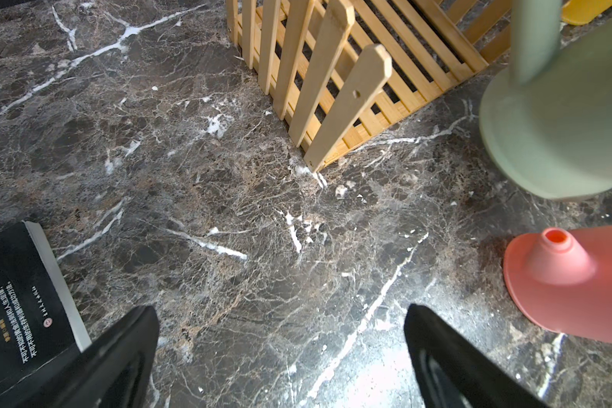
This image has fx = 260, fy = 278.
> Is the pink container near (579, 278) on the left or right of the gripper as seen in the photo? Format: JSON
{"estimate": "right"}
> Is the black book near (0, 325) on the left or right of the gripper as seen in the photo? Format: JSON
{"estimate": "left"}
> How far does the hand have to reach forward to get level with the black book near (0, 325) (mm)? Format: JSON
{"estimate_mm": 71}
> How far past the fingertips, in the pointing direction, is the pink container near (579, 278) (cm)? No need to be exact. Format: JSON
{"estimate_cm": 9}
